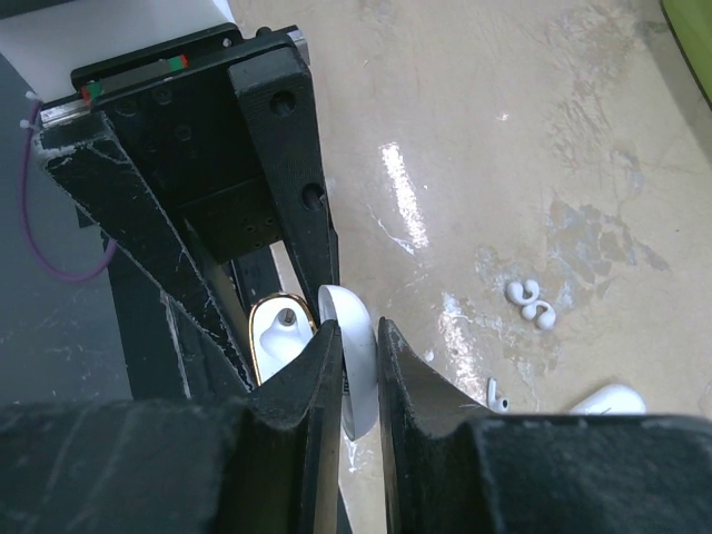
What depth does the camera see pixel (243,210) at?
17.6 cm
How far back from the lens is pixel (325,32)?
45.0 cm
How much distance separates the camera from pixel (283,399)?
7.9 cm
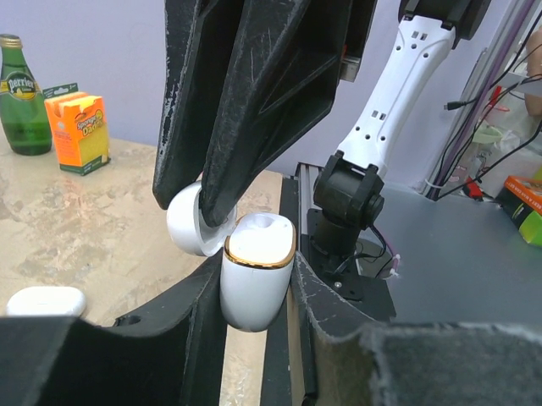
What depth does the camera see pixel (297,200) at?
63.9 cm
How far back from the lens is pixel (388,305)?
43.1 cm
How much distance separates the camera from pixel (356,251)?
49.7 cm
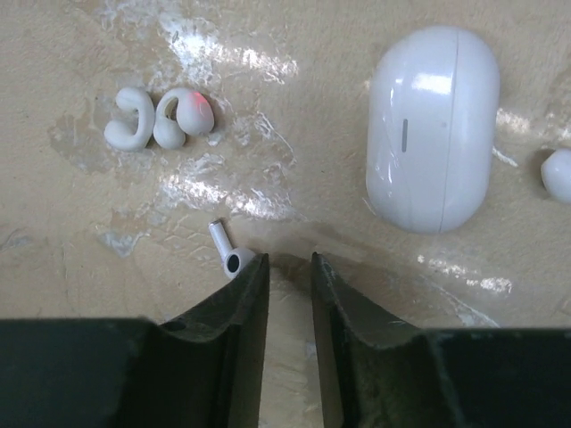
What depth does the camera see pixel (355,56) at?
13.1 cm
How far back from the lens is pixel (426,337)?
3.4 cm
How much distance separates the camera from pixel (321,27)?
13.2 cm
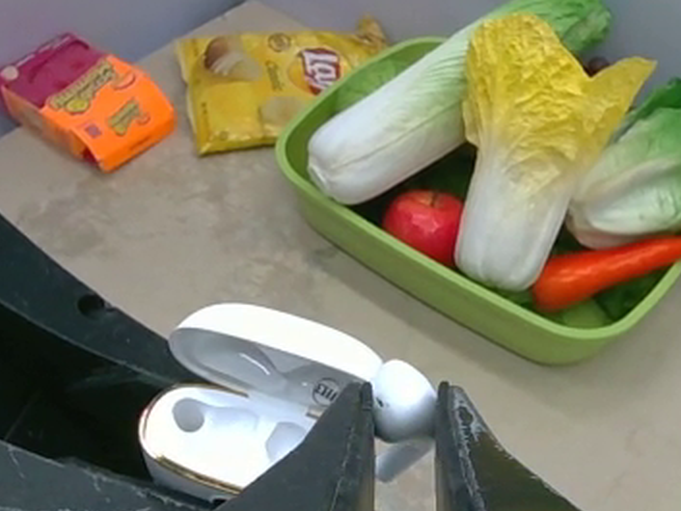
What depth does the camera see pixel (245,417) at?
17.7 cm
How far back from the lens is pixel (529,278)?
57.9 cm
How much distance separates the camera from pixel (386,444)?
16.5 cm
